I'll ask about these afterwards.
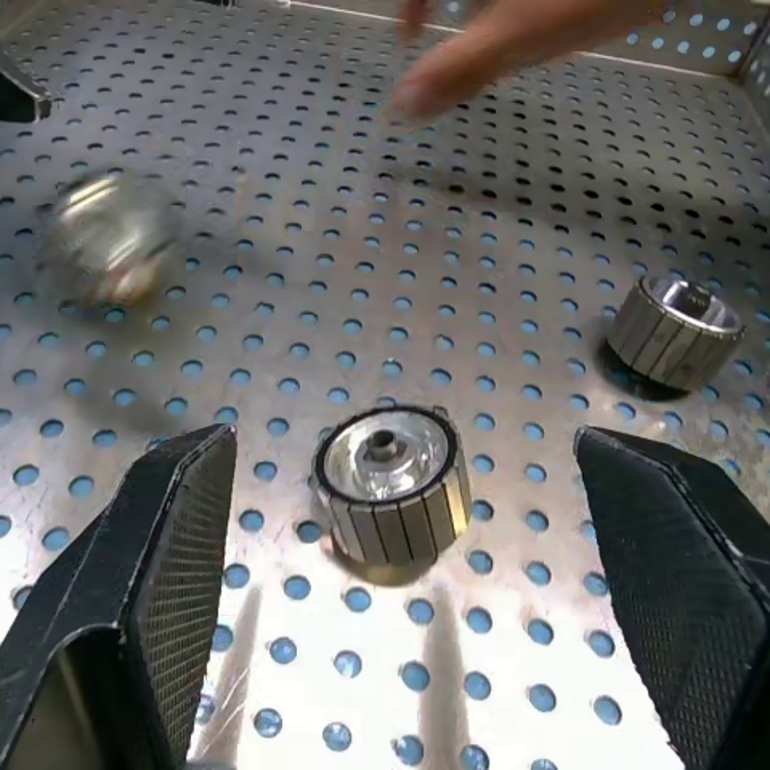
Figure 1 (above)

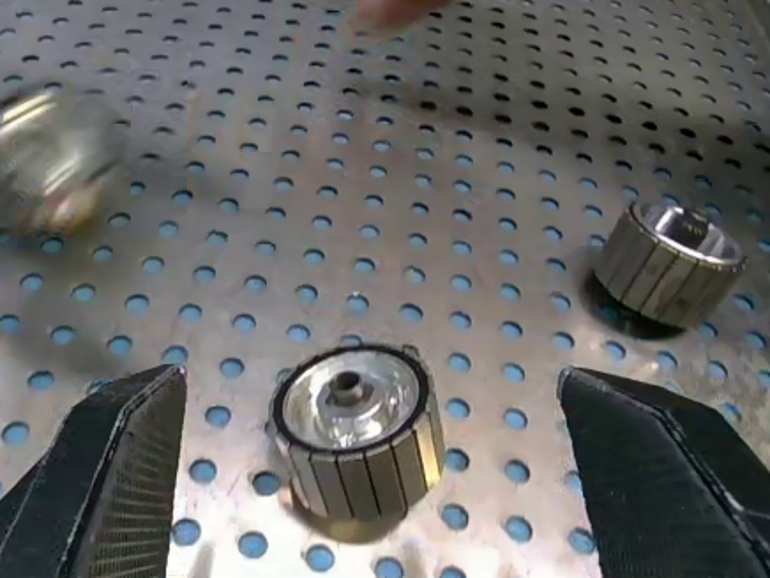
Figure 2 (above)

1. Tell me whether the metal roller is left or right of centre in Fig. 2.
right
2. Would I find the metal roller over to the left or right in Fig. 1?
right
